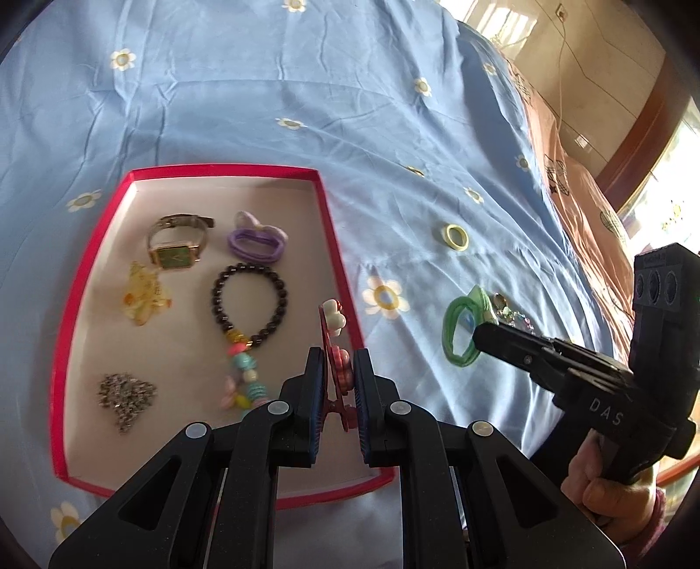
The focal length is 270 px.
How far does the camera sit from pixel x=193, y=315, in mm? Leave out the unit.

175

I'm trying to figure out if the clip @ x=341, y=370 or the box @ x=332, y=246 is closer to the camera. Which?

clip

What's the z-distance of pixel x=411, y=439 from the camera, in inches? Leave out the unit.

2.6

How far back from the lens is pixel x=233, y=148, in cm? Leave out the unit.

28.2

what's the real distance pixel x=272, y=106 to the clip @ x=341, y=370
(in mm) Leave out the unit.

431

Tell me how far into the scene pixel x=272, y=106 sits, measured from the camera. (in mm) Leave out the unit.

362

